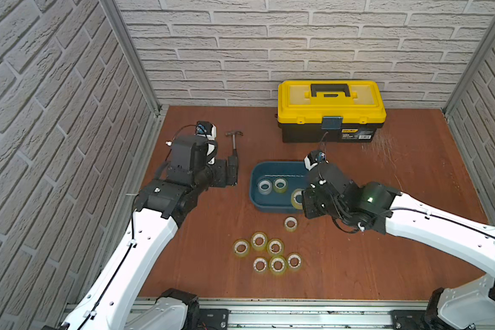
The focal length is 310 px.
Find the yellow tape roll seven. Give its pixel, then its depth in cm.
(259, 264), 84.6 cm
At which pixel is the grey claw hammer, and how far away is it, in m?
(234, 134), 1.138 m
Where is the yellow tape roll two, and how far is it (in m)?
(240, 247), 0.879 m
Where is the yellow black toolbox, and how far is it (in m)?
(308, 110), 1.007 m
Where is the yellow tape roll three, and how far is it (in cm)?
(259, 240), 89.0 cm
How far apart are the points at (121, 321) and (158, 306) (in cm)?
21.5
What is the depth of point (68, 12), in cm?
76.4
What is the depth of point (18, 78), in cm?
61.9
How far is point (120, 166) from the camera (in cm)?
102.9
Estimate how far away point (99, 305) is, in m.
0.404
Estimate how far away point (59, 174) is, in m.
0.739
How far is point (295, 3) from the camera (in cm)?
93.8
